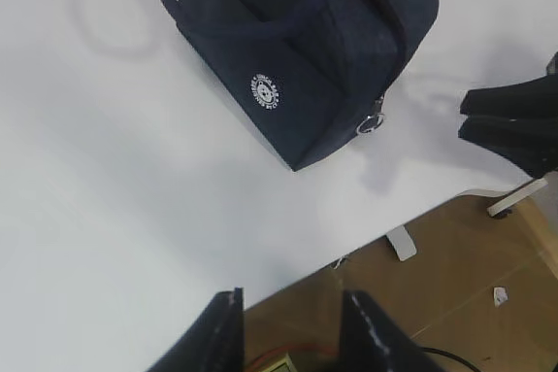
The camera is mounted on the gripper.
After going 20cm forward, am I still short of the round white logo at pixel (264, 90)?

yes

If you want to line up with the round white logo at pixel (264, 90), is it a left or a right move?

left

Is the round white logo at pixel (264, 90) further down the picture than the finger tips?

no

